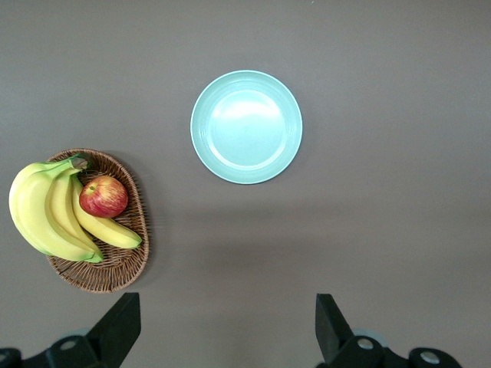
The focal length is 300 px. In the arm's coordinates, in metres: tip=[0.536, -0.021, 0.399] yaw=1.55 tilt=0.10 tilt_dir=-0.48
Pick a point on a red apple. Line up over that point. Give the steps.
Red apple: pixel (104, 195)
Where the gripper would land: (251, 183)
Error right in the picture ≈ -0.247 m
Error up in the picture ≈ -0.007 m
Picture right, in the arm's axes = (cos(yaw), sin(yaw)) = (cos(1.55), sin(1.55)) = (0.021, 1.000)
Picture up, in the arm's axes = (-sin(yaw), cos(yaw)) = (-1.000, 0.021)
Move = error right * picture right + error up * picture up = -0.247 * (0.021, 1.000) + (-0.007) * (-1.000, 0.021) = (0.002, -0.247) m
Goal = tip + move = (0.536, -0.021) + (0.002, -0.247) = (0.538, -0.268) m
Distance to move = sqrt(0.002^2 + (-0.247)^2) = 0.247 m
Lined up before moving (within 0.02 m)? 0.247 >= 0.02, so no
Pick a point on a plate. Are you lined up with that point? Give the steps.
Plate: pixel (246, 118)
Where the gripper would land: (251, 183)
Error right in the picture ≈ -0.007 m
Error up in the picture ≈ 0.117 m
Picture right, in the arm's axes = (cos(yaw), sin(yaw)) = (cos(1.55), sin(1.55)) = (0.021, 1.000)
Picture up, in the arm's axes = (-sin(yaw), cos(yaw)) = (-1.000, 0.021)
Move = error right * picture right + error up * picture up = -0.007 * (0.021, 1.000) + 0.117 * (-1.000, 0.021) = (-0.117, -0.005) m
Goal = tip + move = (0.536, -0.021) + (-0.117, -0.005) = (0.419, -0.026) m
Distance to move = sqrt((-0.117)^2 + (-0.005)^2) = 0.117 m
Lined up (within 0.02 m)? 0.117 >= 0.02, so no
